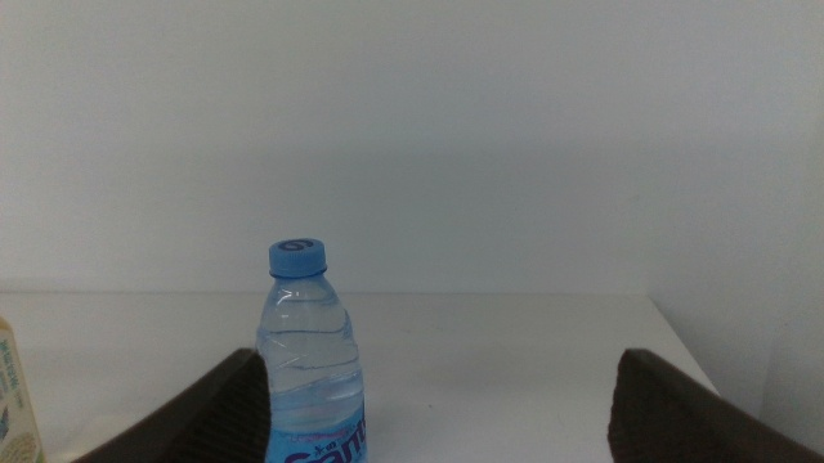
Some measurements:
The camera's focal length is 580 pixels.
Using the gripper's own axes, the move from the fingertips to the yellow bottle is 23.9 centimeters left, 16.2 centimeters down and 17.8 centimeters forward.
